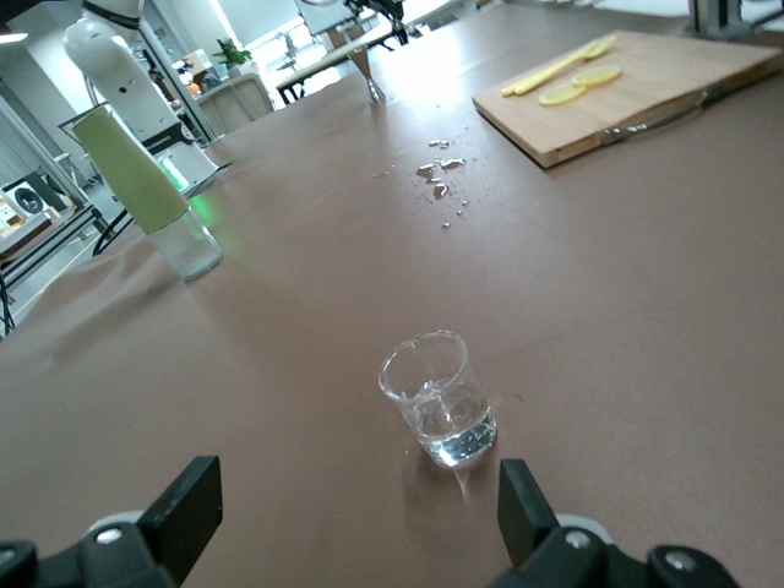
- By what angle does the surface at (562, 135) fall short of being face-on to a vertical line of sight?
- 1°.
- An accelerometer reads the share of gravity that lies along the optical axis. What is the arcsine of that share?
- 31°.
